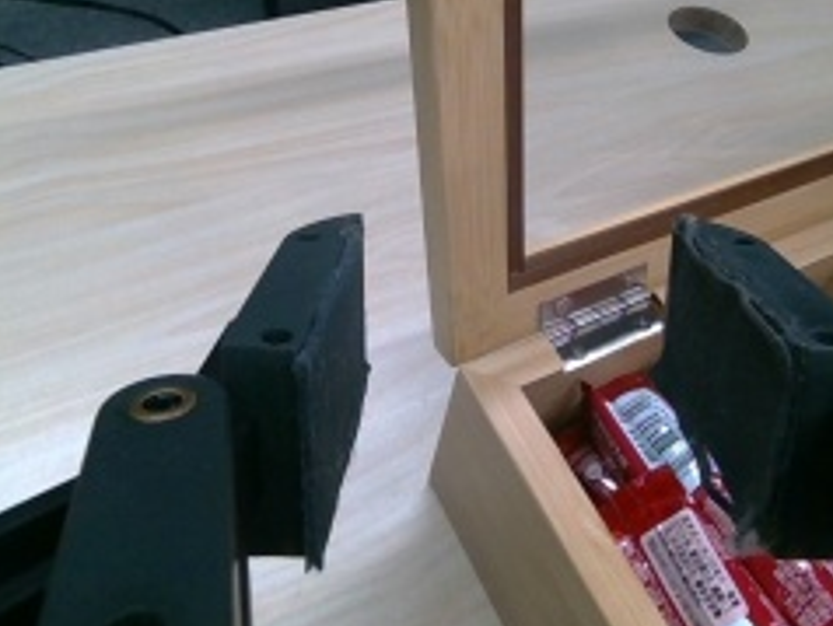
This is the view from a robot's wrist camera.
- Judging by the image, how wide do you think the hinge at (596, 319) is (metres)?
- 0.019 m
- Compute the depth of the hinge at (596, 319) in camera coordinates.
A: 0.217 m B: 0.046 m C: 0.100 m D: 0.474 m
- A
